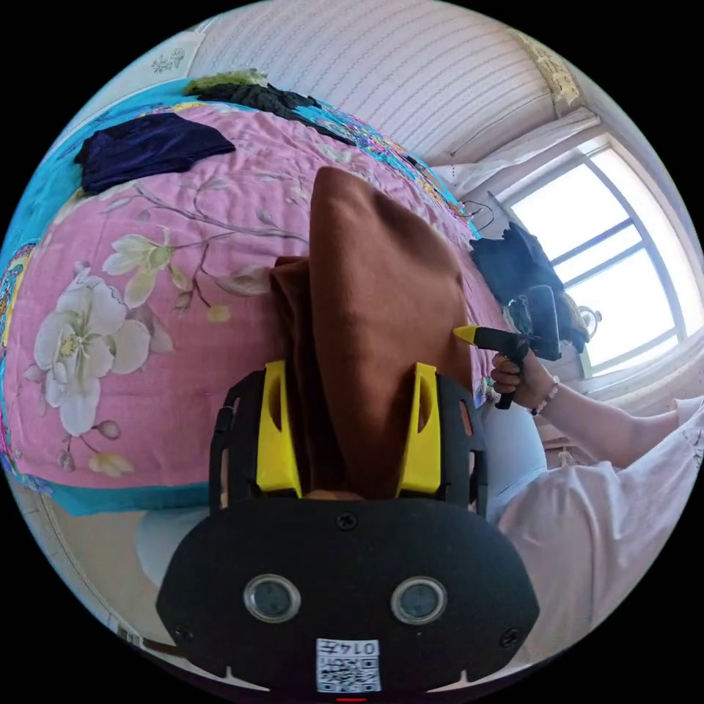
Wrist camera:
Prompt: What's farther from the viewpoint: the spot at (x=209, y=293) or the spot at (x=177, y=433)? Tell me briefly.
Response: The spot at (x=209, y=293), by depth.

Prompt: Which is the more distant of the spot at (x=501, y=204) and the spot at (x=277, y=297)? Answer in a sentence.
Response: The spot at (x=501, y=204) is the more distant one.

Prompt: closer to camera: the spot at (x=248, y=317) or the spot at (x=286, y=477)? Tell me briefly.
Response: the spot at (x=286, y=477)

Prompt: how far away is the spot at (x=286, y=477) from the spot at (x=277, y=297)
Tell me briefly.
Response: approx 16.7 cm

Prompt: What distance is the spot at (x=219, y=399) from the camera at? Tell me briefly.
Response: 13.8 cm or so.

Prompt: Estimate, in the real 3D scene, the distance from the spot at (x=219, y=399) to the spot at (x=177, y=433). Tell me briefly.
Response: Close to 4.4 cm.

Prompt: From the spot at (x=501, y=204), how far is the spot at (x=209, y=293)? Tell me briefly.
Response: Just about 263.7 cm.

